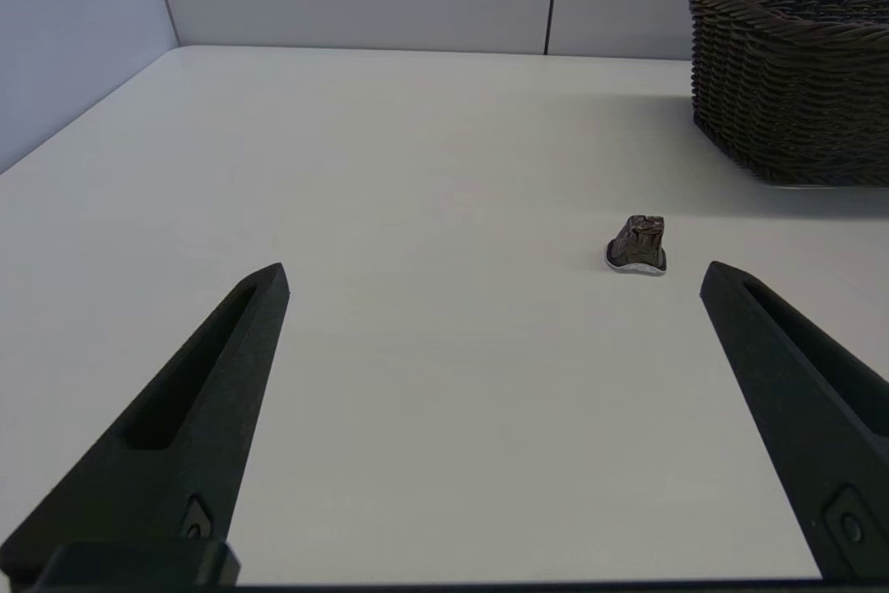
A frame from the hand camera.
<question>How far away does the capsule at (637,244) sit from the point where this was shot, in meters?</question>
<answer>0.294 meters</answer>
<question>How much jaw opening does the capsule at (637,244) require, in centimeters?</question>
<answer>3.0 centimeters</answer>
